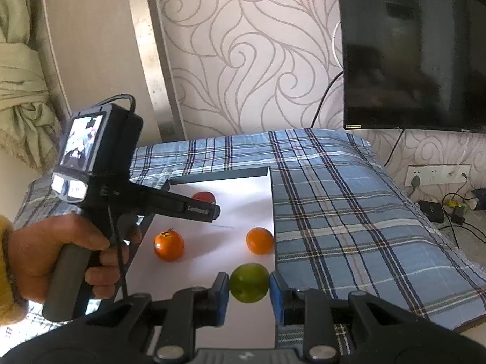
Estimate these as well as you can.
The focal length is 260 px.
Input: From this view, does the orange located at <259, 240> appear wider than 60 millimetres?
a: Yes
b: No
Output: b
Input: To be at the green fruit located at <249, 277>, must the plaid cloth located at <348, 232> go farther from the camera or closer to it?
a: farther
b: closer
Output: b
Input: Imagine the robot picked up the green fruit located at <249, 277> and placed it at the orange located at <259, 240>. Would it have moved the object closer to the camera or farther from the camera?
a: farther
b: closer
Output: a
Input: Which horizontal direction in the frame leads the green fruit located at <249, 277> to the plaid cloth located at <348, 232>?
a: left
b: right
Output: b
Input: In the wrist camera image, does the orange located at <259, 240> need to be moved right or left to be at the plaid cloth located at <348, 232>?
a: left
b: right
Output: b
